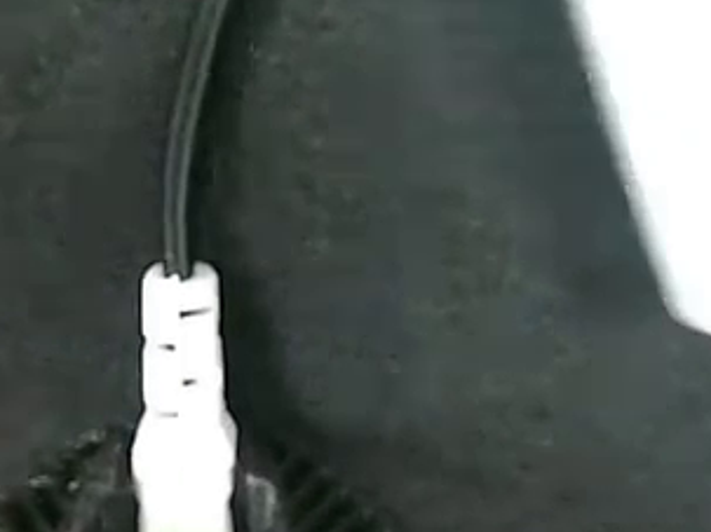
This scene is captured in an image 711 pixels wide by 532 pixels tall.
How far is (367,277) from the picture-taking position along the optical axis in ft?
0.388

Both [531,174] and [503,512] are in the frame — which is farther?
[503,512]

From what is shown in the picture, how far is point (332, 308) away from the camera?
120mm

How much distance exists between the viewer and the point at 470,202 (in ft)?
0.372

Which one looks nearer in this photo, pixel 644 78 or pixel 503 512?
pixel 644 78

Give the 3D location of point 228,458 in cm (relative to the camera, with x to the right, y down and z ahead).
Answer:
(-1.4, 2.1, 11.6)

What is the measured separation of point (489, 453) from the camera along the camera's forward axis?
12.9cm

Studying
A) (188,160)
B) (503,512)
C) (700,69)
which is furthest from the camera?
(503,512)

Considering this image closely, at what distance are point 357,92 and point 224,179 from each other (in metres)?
0.017

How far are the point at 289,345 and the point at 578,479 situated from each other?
0.126 ft

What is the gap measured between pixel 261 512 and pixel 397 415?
0.021 m

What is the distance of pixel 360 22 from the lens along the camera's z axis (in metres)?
0.105

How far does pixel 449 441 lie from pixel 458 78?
0.045 m

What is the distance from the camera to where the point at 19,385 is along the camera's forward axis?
0.129 m

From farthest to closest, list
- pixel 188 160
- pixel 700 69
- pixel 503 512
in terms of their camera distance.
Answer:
pixel 503 512 → pixel 188 160 → pixel 700 69

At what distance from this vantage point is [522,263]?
0.116 metres

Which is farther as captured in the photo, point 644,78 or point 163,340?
point 163,340

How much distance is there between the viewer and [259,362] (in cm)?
12.5

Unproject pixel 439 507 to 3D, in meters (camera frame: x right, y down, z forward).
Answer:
(0.011, 0.030, 0.134)

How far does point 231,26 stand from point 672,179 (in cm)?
4.4

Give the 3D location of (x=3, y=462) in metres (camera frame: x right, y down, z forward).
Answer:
(-0.046, 0.026, 0.135)

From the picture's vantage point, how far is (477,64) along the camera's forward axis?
0.348 ft
